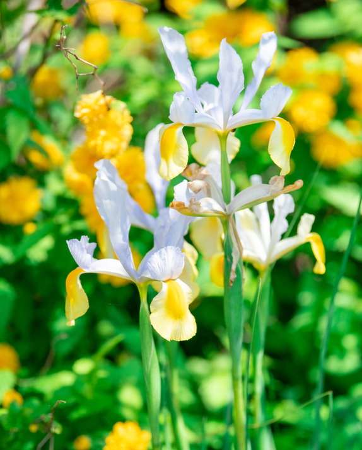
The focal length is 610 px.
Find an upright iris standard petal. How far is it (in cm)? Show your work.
Pixel: (229, 78)
Edges: (225, 38), (226, 127)
Span in pixels = √((226 − 225)² + (127 − 38)²) = 89 px
Actual span ≈ 5.0 cm
Depth = focal length × actual span ÷ span in pixels = 610 × 5.0 ÷ 89 = 34.3 cm
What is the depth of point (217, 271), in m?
0.392
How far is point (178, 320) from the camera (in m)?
0.326
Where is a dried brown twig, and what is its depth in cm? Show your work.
Pixel: (70, 52)
Edges: (60, 30), (103, 94)
Span in pixels = √((103 − 60)² + (94 − 30)²) = 77 px
Actual span ≈ 4.9 cm
Depth = focal length × actual span ÷ span in pixels = 610 × 4.9 ÷ 77 = 38.8 cm
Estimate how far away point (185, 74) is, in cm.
34.8
